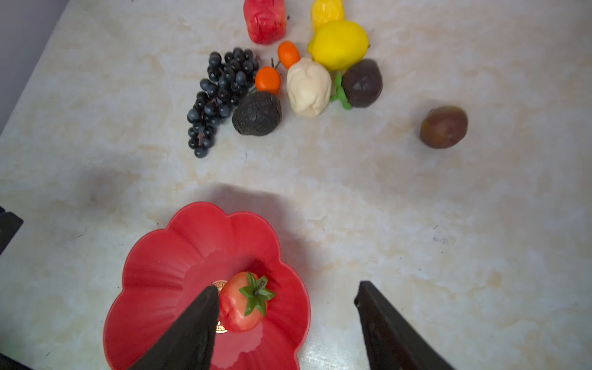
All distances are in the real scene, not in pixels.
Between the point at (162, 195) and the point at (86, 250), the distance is 152 mm.
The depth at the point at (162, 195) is 344 mm.
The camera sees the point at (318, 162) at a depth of 314 mm.
